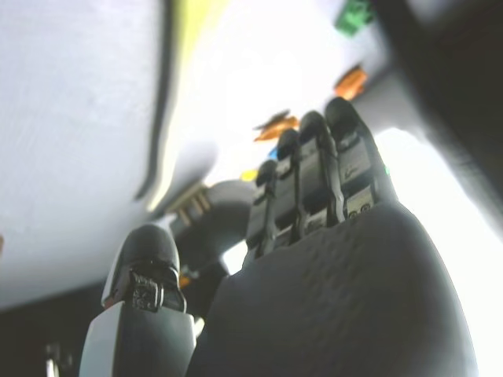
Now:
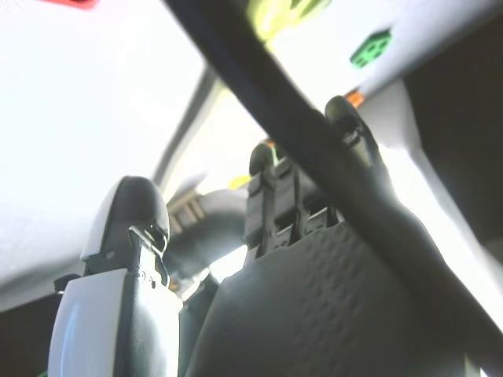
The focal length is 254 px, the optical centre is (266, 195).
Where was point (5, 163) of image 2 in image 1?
out of view
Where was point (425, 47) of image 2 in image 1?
[432, 15]
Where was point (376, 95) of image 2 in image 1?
[385, 76]
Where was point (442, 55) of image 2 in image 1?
[458, 26]
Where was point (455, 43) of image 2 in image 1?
[472, 11]
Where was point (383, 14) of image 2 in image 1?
out of view
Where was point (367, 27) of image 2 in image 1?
out of view
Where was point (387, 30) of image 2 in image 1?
out of view
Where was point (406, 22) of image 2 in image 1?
out of view
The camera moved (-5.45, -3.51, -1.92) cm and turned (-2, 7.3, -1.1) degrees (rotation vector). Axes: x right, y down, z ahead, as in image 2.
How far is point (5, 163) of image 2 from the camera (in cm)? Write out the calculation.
In image 1: out of view, so can't triangulate
Estimated depth: about 17.8 cm
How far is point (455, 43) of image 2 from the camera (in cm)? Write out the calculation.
In image 1: (472, 11)
Lens distortion: too large to triangulate
Estimated depth: about 46.6 cm
